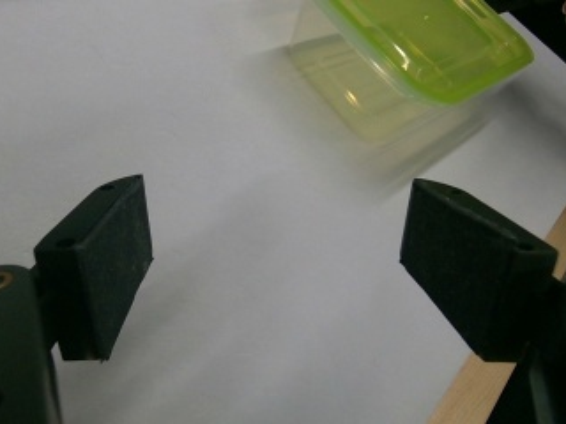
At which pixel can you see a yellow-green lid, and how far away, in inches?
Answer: (414, 53), 8.2 inches
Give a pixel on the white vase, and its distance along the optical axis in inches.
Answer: Not in frame.
